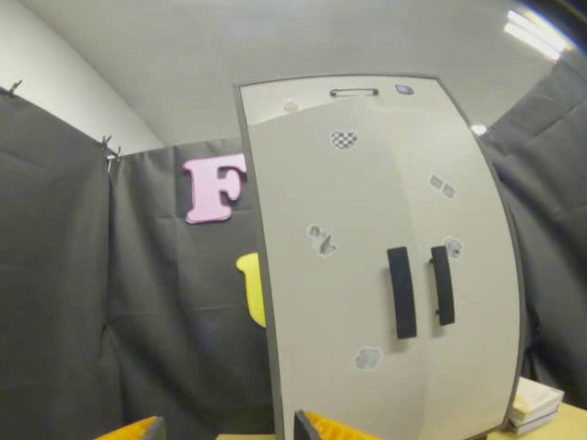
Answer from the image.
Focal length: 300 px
[request] In this picture, how far from the camera is the cabinet @ (379, 98)? Measure in centimetres.
[reply] 65.3 cm
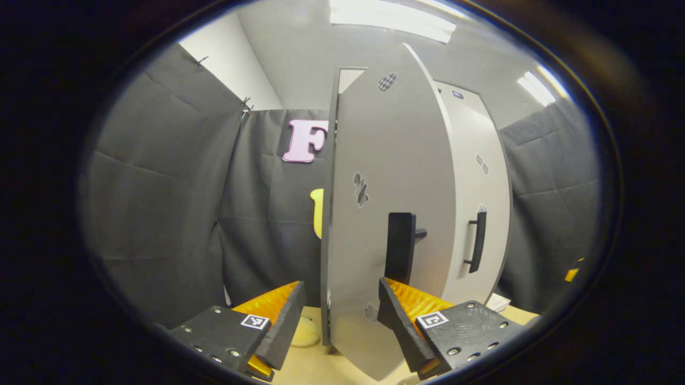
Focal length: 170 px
[request] In this picture, how far from the camera is the point at (342, 156)? Measure in centimetres.
[reply] 35.6 cm
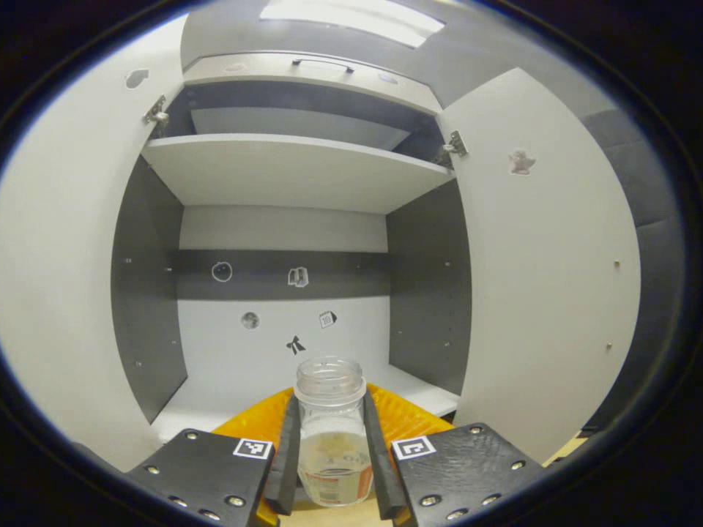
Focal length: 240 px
[request] In this picture, how far from the camera is the bottle @ (332, 431)? Measure in centimetres.
[reply] 9.0 cm
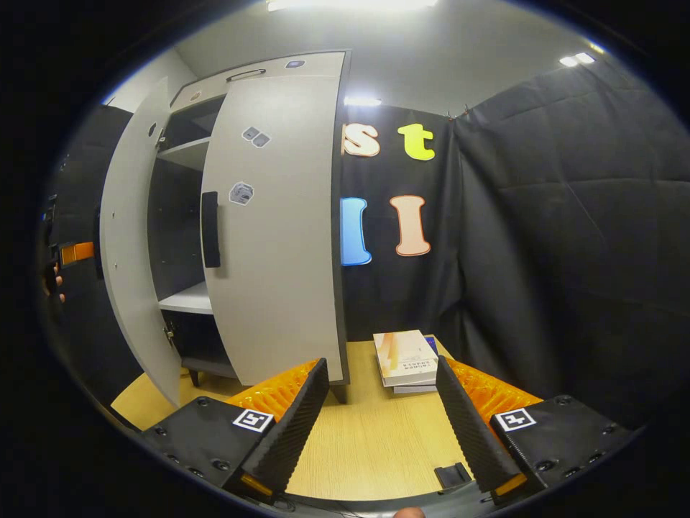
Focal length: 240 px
[request] In this picture, how far from the camera is the point at (542, 131)? Measure in centimetres.
[reply] 45.5 cm
